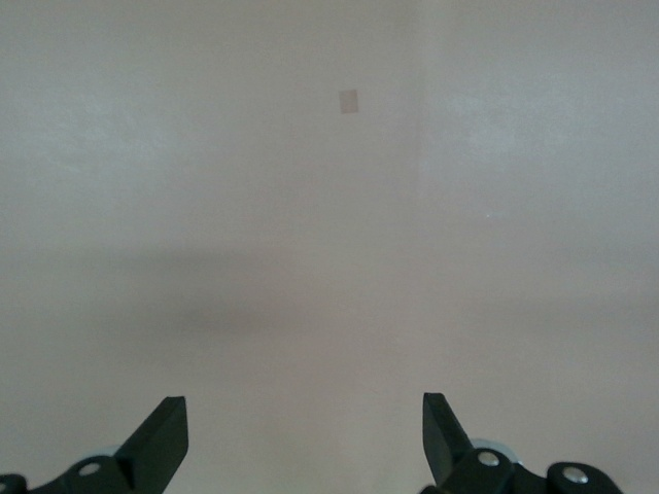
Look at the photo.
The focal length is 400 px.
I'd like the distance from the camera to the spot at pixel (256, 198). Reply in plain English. Close to 54.8 centimeters.
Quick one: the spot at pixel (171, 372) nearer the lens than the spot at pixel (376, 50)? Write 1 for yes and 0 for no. 0
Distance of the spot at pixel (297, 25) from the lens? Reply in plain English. It's 50.5 centimeters away.
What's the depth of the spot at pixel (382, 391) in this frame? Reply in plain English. Depth: 60.0 centimeters.
